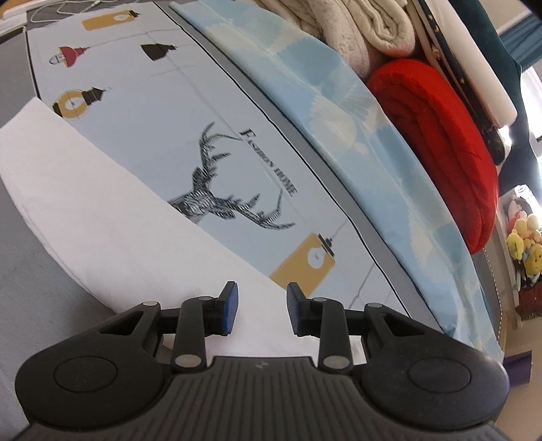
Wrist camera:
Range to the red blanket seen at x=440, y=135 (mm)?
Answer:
I'd estimate 447 mm.
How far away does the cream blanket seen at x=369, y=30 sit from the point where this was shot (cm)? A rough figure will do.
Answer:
44 cm from the camera.
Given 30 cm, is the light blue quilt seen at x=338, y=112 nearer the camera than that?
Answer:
nope
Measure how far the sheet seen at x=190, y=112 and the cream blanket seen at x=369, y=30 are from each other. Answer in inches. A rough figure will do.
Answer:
Just about 20 in.
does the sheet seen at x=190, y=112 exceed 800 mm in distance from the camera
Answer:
nope
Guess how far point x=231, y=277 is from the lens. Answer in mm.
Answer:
About 288 mm.
